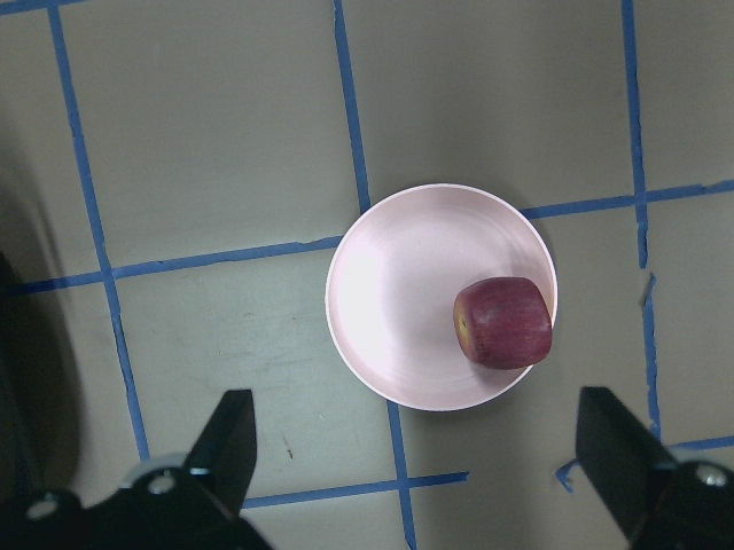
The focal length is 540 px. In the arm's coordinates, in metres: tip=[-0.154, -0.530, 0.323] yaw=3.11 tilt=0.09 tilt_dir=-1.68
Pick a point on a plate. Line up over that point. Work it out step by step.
Plate: pixel (390, 297)
Going straight down, the gripper lands at: (395, 275)
Gap right in the image ≈ -0.004 m
Gap up in the image ≈ -0.019 m
Image right, in the arm's axes = (cos(yaw), sin(yaw)) = (cos(3.11), sin(3.11)) = (-1.000, 0.032)
Image up, in the arm's axes = (-sin(yaw), cos(yaw)) = (-0.032, -1.000)
Move = gap right × image right + gap up × image up = -0.004 × (-1.000, 0.032) + (-0.019) × (-0.032, -1.000) = (0.005, 0.019) m
New position = tip + move = (-0.154, -0.530) + (0.005, 0.019) = (-0.149, -0.511) m
Length of the move = √(0.005² + 0.019²) = 0.01965 m
Lined up to begin with (within 0.02 m)? 0.01965 < 0.02, so yes
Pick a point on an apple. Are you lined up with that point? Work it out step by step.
Apple: pixel (502, 323)
Going straight down, the gripper lands at: (395, 275)
Gap right in the image ≈ 0.080 m
Gap up in the image ≈ -0.029 m
Image right, in the arm's axes = (cos(yaw), sin(yaw)) = (cos(3.11), sin(3.11)) = (-1.000, 0.032)
Image up, in the arm's axes = (-sin(yaw), cos(yaw)) = (-0.032, -1.000)
Move = gap right × image right + gap up × image up = 0.080 × (-1.000, 0.032) + (-0.029) × (-0.032, -1.000) = (-0.079, 0.032) m
New position = tip + move = (-0.154, -0.530) + (-0.079, 0.032) = (-0.233, -0.498) m
Length of the move = √((-0.079)² + 0.032²) = 0.085 m
Lined up (within 0.02 m)? 0.085 ≥ 0.02, so no
